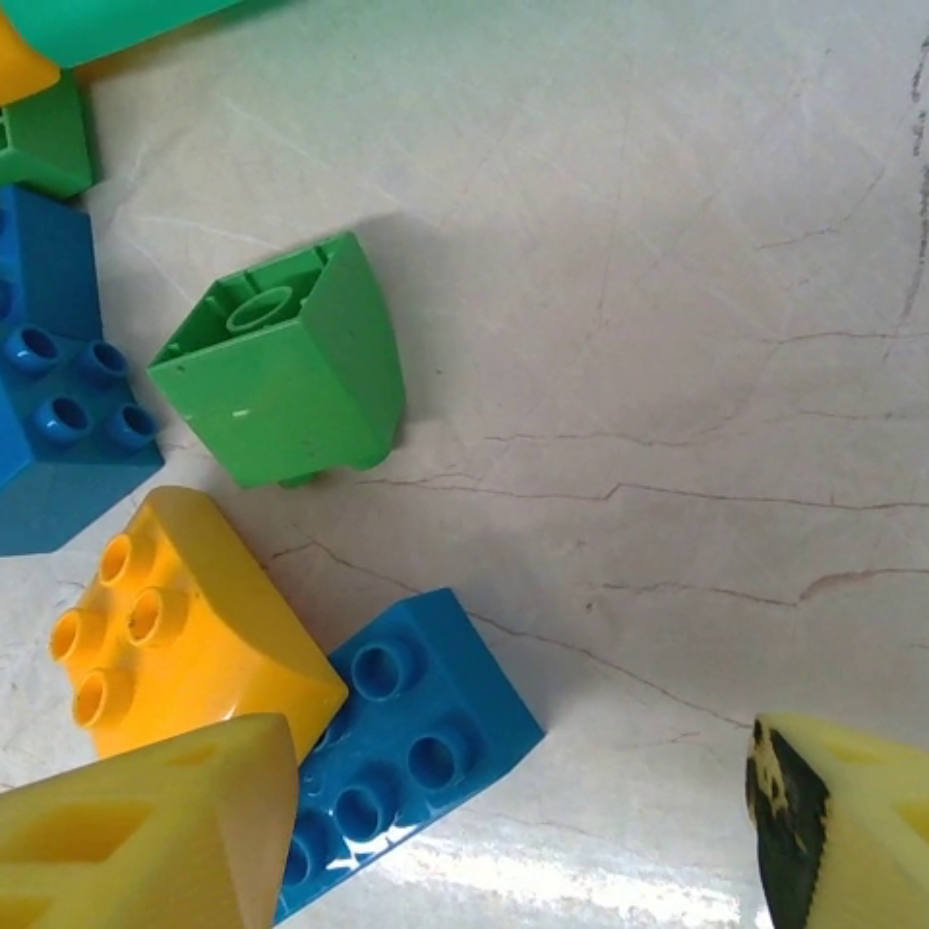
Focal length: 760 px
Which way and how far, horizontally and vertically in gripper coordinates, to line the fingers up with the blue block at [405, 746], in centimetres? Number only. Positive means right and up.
-1.8, -2.1
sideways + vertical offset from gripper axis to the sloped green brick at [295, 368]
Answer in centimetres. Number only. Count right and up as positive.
-3.6, 3.3
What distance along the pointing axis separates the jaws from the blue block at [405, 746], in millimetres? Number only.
21
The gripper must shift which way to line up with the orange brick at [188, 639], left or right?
left
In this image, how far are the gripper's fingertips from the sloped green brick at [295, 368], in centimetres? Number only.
6.8
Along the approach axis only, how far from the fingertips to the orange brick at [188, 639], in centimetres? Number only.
2.5
